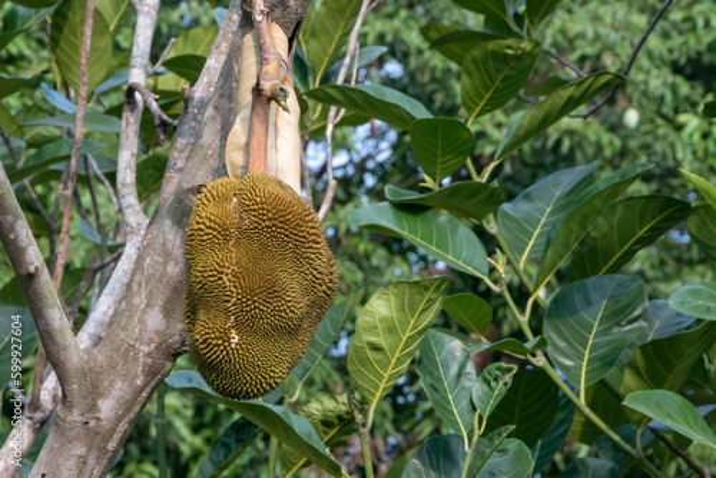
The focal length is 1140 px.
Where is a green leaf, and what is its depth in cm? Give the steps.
Location: (391, 335)
Edge pixels: (367, 425), (424, 279)
Span in pixels = sqrt((424 - 367)**2 + (425 - 279)**2) = 157 px
Physical span ~ 22.3 cm
Depth = focal length * physical span / span in pixels = 1140 * 22.3 / 157 = 161.9 cm
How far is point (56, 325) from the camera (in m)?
1.443
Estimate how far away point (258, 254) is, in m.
1.400
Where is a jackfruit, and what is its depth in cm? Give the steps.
Location: (254, 282)
Edge pixels: (245, 397), (259, 173)
Span in pixels = sqrt((259 - 245)**2 + (397 - 173)**2) = 224 px
Physical span ~ 27.4 cm
Depth = focal length * physical span / span in pixels = 1140 * 27.4 / 224 = 139.4 cm
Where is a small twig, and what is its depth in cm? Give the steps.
Location: (152, 109)
Edge pixels: (129, 83), (166, 138)
Span in pixels = sqrt((166 - 129)**2 + (138 - 83)**2) = 66 px
Physical span ~ 10.0 cm
Depth = focal length * physical span / span in pixels = 1140 * 10.0 / 66 = 172.7 cm
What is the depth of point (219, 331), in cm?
137.5
